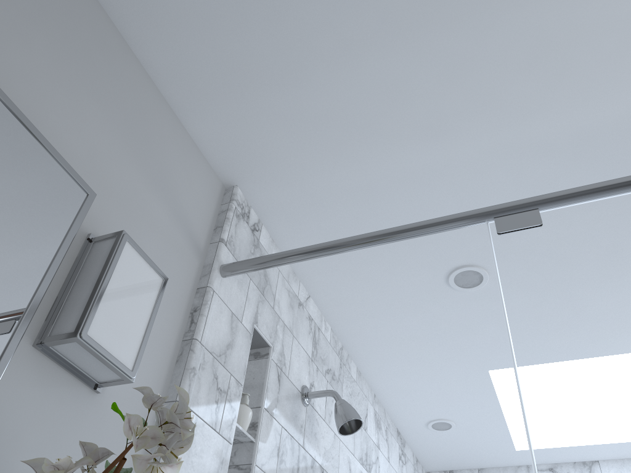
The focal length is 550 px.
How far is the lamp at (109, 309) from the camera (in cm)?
107.0
